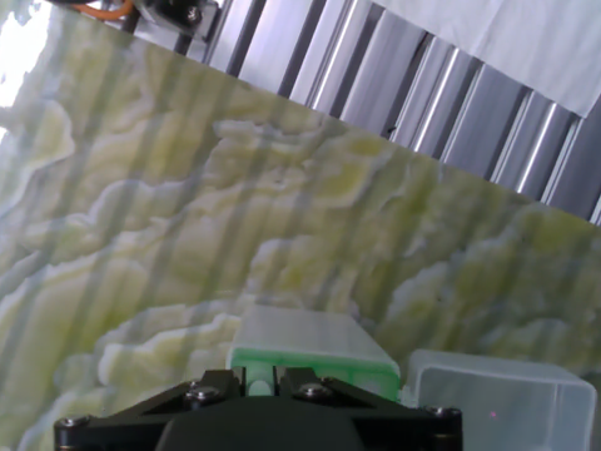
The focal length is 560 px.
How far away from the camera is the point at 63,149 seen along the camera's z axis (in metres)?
0.399

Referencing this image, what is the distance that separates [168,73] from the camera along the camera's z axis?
0.399m

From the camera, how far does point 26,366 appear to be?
407 mm

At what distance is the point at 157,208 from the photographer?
0.405m

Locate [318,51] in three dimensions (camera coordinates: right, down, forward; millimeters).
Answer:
(13, -124, 407)

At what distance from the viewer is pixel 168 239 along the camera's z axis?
1.335ft

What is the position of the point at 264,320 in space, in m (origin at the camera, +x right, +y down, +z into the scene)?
(-0.023, 0.061, 0.365)

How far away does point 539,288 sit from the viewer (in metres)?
0.424

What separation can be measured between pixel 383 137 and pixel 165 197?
164 mm

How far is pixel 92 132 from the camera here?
39.9cm

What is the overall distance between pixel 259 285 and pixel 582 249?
235 millimetres

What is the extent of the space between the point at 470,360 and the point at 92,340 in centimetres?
27.3

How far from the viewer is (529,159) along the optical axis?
42.0 centimetres

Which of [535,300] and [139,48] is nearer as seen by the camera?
[139,48]

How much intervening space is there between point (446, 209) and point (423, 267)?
0.045 metres

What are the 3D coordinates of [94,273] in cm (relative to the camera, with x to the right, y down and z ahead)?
(-15.0, 3.5, 40.6)

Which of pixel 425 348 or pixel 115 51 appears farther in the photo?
pixel 425 348

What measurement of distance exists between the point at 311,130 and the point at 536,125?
162mm

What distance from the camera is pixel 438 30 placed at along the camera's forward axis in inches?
16.15
